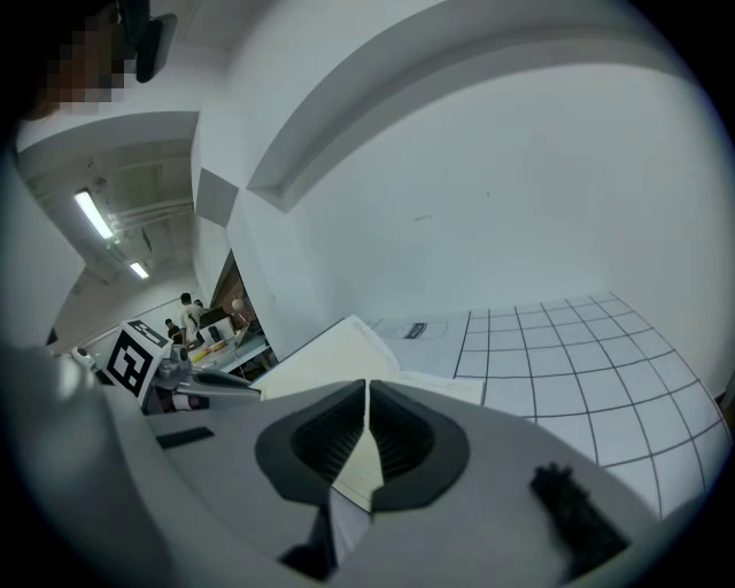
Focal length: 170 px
Operator: For this image, is the camera closer to the spot at pixel (x=337, y=300) or not, when compared with the spot at pixel (x=277, y=348)?
Options: No | Yes
Robot: Yes
Operator: I'd like to know which is nearer the camera: the spot at pixel (x=518, y=384) or the spot at pixel (x=341, y=277).
Options: the spot at pixel (x=341, y=277) | the spot at pixel (x=518, y=384)
Robot: the spot at pixel (x=518, y=384)
Operator: Does the spot at pixel (x=381, y=287) fall at a range of less than 80 centimeters from the camera?
Options: No | Yes
Robot: Yes
Operator: how about the spot at pixel (x=236, y=312), is it farther than 100 centimeters from the camera
Options: Yes | No
Robot: Yes
Operator: Estimate, in the real 3D scene, the distance from the spot at pixel (x=341, y=277) to the spot at pixel (x=236, y=312).
Options: 84 centimeters | 174 centimeters | 364 centimeters
Robot: 174 centimeters
Operator: What's the range from the camera to the spot at pixel (x=503, y=257)?
Options: 24 centimeters | 36 centimeters | 54 centimeters | 83 centimeters
Robot: 36 centimeters
